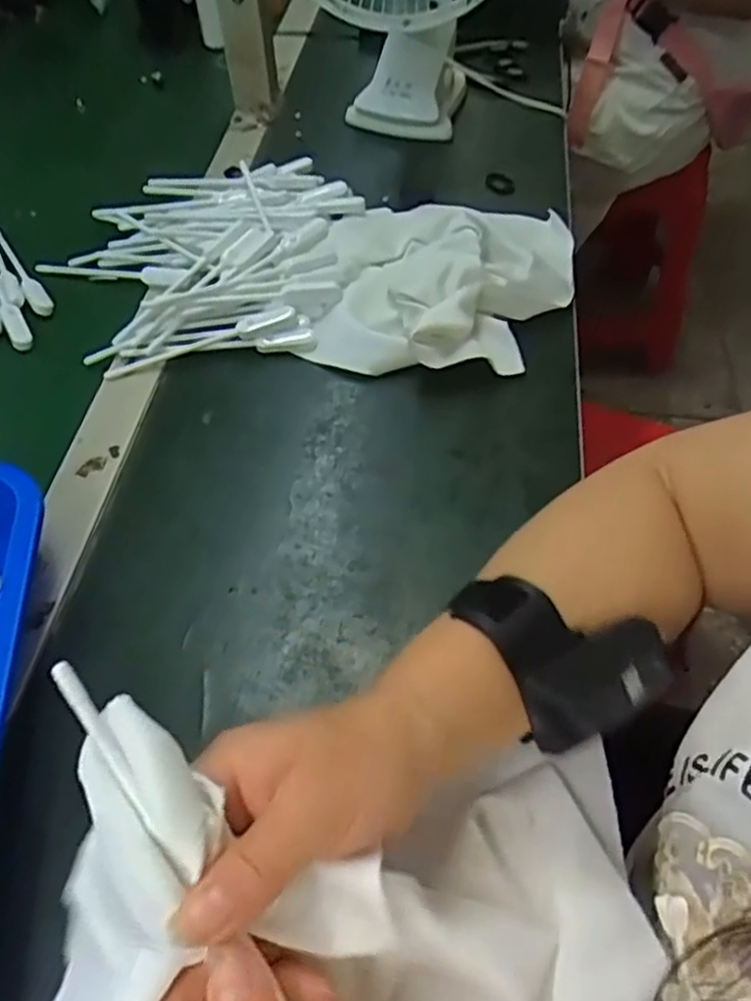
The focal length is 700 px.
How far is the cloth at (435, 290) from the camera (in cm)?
53.7
